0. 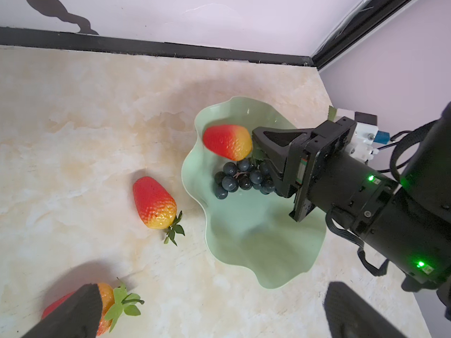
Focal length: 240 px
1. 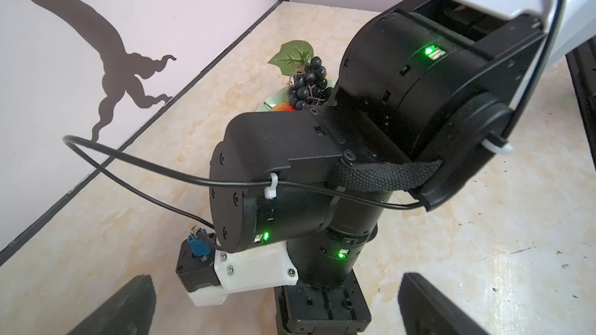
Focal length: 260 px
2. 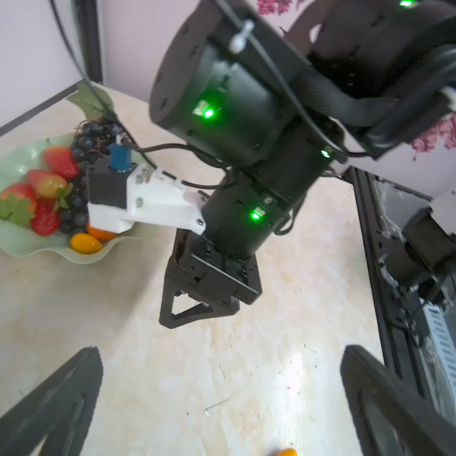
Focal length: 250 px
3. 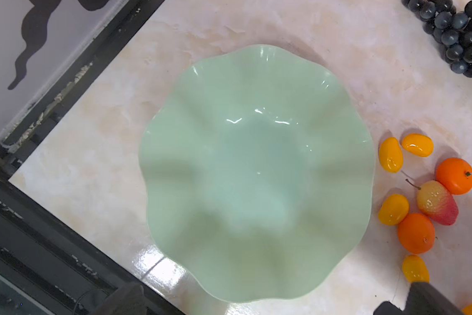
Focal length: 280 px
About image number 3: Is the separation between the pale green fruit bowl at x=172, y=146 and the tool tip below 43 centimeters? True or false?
True.

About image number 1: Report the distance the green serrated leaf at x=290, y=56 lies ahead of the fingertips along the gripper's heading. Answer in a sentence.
The green serrated leaf at x=290, y=56 lies ahead of the gripper tips, along the gripper axis, by 39.2 centimeters.

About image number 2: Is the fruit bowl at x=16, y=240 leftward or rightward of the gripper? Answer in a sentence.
The side of the gripper that the fruit bowl at x=16, y=240 is on is the left.

